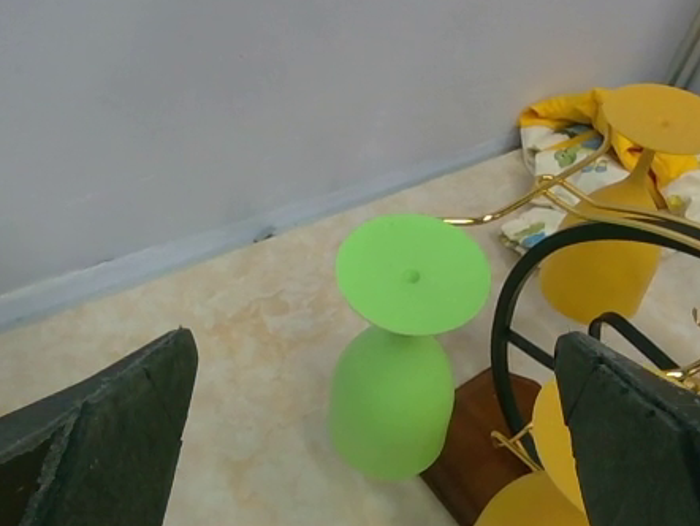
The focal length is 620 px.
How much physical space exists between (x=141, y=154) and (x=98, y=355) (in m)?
0.177

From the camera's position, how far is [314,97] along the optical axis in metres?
0.590

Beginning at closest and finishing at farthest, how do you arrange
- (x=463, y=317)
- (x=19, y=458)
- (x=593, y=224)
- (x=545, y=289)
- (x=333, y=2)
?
(x=19, y=458) → (x=463, y=317) → (x=593, y=224) → (x=545, y=289) → (x=333, y=2)

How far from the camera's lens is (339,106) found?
2.015 feet

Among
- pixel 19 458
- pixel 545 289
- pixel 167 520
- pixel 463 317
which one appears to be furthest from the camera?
pixel 545 289

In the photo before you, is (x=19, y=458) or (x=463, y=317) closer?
(x=19, y=458)

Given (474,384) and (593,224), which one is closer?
(593,224)

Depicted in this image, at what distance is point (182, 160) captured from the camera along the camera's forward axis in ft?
1.851

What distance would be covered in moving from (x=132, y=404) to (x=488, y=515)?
0.258 meters

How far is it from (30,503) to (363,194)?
632mm

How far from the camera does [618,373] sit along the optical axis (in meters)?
0.112

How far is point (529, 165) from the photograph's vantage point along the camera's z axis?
73.6 centimetres

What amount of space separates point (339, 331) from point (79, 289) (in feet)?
0.804

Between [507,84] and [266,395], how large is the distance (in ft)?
1.487

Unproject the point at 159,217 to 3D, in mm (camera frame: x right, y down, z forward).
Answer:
(-182, -43, 597)

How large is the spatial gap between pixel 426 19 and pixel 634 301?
1.073 ft

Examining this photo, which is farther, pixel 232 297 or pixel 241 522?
pixel 232 297

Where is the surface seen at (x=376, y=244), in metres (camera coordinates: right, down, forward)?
(0.013, -0.009, 0.308)

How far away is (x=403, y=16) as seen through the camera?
22.64 inches

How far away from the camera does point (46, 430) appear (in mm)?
89

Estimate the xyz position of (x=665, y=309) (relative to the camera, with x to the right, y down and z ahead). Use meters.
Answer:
(0.322, 0.048, 0.616)

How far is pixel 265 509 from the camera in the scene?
0.464 meters

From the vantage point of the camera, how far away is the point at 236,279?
1.983ft
